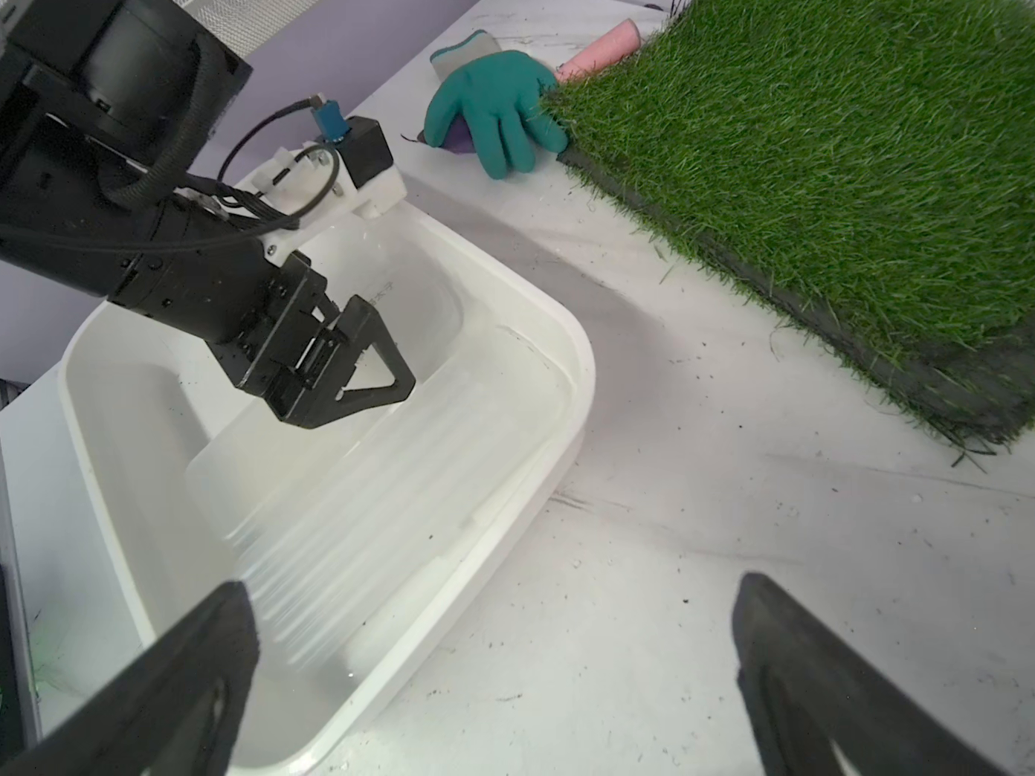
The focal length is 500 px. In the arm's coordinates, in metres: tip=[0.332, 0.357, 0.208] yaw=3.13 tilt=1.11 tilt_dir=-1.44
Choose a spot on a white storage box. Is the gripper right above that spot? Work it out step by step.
White storage box: pixel (363, 517)
Going straight down, the gripper lands at: (589, 671)
Gap right in the image ≈ -0.129 m
Gap up in the image ≈ 0.074 m
Image right, in the arm's axes = (cos(yaw), sin(yaw)) = (cos(3.13), sin(3.13)) = (-1.000, 0.012)
Image up, in the arm's axes = (-sin(yaw), cos(yaw)) = (-0.012, -1.000)
Move = gap right × image right + gap up × image up = -0.129 × (-1.000, 0.012) + 0.074 × (-0.012, -1.000) = (0.128, -0.076) m
Goal = tip + move = (0.332, 0.357) + (0.128, -0.076) = (0.460, 0.281) m
Length of the move = √(0.128² + (-0.076)²) = 0.149 m
Lined up (within 0.02 m)? 0.149 ≥ 0.02, so no
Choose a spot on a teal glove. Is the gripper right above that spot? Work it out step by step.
Teal glove: pixel (497, 86)
Going straight down, the gripper lands at: (589, 671)
Gap right in the image ≈ -0.035 m
Gap up in the image ≈ 0.420 m
Image right, in the arm's axes = (cos(yaw), sin(yaw)) = (cos(3.13), sin(3.13)) = (-1.000, 0.012)
Image up, in the arm's axes = (-sin(yaw), cos(yaw)) = (-0.012, -1.000)
Move = gap right × image right + gap up × image up = -0.035 × (-1.000, 0.012) + 0.420 × (-0.012, -1.000) = (0.030, -0.420) m
Goal = tip + move = (0.332, 0.357) + (0.030, -0.420) = (0.362, -0.063) m
Length of the move = √(0.030² + (-0.420)²) = 0.421 m
Lined up (within 0.02 m)? 0.421 ≥ 0.02, so no
